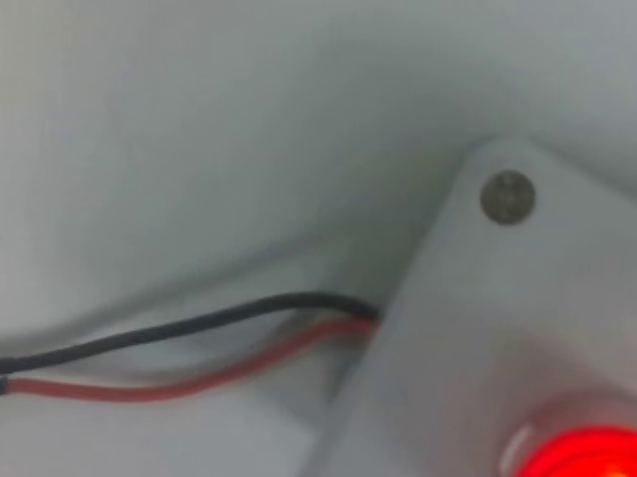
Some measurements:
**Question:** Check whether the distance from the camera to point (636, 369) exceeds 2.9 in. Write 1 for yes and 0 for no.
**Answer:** 1

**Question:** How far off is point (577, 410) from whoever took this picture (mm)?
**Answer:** 153 mm

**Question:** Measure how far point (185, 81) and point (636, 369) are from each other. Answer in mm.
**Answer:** 114 mm

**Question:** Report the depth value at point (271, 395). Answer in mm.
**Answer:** 234 mm

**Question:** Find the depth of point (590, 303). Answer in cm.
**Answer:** 15.6 cm

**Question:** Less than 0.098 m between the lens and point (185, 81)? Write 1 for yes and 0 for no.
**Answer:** 0

